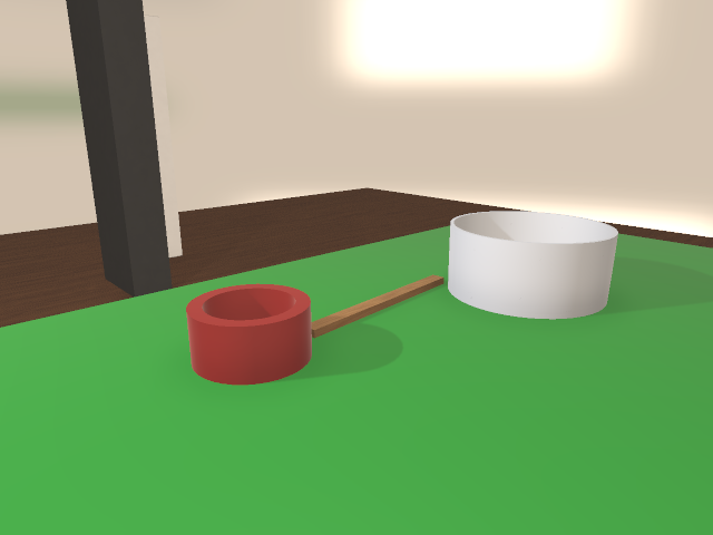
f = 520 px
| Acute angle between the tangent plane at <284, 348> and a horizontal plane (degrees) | 90 |
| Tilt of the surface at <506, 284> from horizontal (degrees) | 89 |
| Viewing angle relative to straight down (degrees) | 74 |
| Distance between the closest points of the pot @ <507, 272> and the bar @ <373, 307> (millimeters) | 6 |
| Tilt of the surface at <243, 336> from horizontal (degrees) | 90 |
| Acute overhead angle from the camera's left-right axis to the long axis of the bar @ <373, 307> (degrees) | 48 |
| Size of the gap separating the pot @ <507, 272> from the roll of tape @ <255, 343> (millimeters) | 193 |
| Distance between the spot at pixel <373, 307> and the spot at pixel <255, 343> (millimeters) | 177 |
